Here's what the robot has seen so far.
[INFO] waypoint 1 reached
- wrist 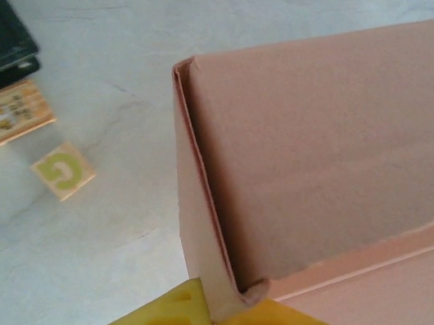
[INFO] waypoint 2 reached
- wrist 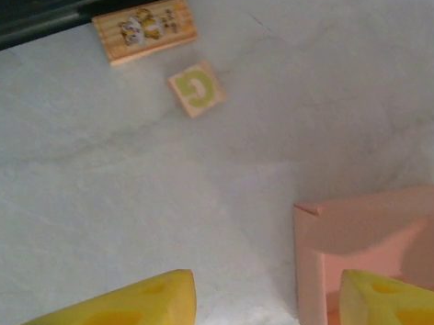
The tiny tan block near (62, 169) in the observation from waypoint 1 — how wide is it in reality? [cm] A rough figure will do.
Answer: 3
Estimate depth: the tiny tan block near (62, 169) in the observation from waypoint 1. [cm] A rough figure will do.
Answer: 21
